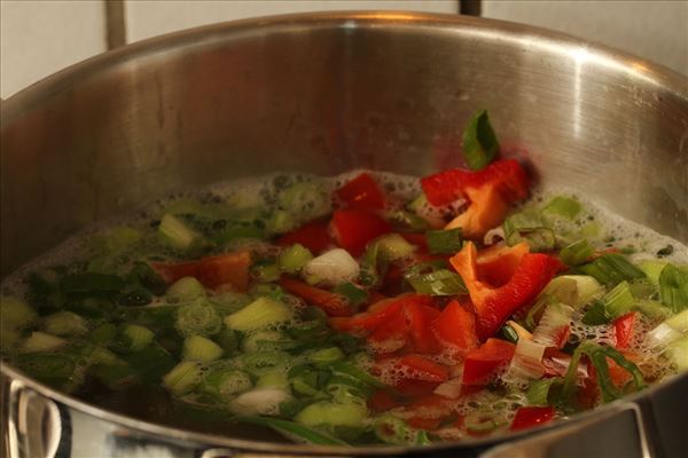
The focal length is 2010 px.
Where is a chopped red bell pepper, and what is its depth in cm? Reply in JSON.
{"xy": [506, 293], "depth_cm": 61.8}
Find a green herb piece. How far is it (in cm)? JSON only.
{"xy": [479, 141], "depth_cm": 67.7}
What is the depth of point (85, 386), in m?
0.601
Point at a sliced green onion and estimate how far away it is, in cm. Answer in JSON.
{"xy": [295, 431], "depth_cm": 55.5}
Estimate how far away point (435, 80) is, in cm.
68.3
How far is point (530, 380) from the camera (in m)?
0.590
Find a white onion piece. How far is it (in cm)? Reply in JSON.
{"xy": [259, 402], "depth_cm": 58.6}
